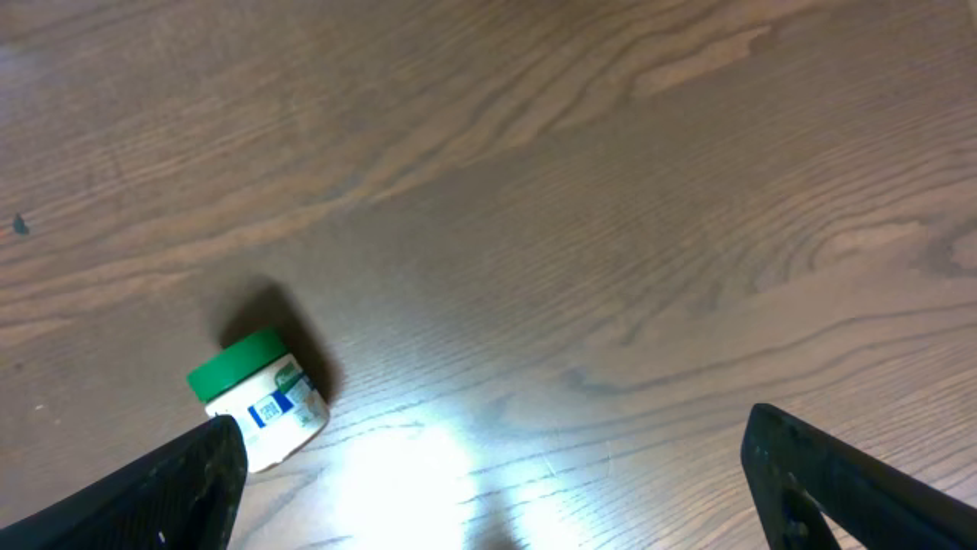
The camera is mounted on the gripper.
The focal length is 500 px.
In a horizontally flipped, selfie-style version of this photo, is the jar on the left or right?
Right.
Pulling the green lid toward the side edge of the photo it's farthest from: right or left?
Right.
